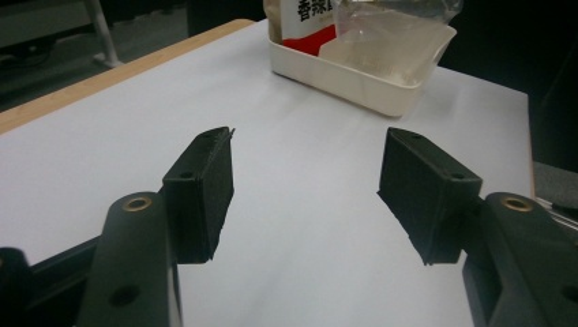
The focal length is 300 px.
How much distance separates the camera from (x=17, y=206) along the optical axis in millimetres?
247

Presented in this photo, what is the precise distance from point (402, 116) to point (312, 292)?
280 mm

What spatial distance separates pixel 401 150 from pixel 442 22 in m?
0.399

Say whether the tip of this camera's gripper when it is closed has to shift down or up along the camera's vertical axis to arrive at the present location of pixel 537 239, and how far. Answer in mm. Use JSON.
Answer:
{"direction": "down", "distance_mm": 20}

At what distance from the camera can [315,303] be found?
0.698 ft

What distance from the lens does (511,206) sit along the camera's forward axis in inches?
2.80

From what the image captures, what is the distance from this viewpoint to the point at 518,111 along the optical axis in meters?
0.444

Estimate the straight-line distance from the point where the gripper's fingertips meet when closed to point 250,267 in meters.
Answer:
0.151

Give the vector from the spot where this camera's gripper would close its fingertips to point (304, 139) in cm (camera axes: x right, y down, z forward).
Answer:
(1.4, -2.4, 23.9)

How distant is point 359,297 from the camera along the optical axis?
0.219 metres

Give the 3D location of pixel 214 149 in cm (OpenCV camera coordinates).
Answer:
(-2.3, -0.5, 9.3)

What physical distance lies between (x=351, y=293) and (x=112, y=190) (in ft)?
0.739

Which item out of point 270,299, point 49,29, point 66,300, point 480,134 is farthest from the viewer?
point 49,29

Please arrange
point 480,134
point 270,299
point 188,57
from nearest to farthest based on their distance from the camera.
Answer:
point 270,299
point 480,134
point 188,57

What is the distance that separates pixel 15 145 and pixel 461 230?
39.2cm

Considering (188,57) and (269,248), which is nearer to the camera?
(269,248)

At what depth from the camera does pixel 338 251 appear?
0.245m

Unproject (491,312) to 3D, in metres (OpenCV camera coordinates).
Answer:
(0.044, 0.032, 0.064)

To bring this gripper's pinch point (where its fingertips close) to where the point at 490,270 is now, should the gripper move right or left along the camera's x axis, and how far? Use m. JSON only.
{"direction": "right", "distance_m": 0.042}

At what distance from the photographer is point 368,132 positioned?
1.205 feet

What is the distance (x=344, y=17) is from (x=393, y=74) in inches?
4.78

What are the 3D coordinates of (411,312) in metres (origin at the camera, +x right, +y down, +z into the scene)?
(0.089, 0.109, 0.215)

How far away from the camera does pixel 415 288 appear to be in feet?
0.751

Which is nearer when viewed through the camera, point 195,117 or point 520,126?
point 195,117

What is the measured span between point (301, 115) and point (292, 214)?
0.158 meters

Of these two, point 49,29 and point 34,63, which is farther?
point 34,63

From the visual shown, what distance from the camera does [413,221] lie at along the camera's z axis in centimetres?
9.1
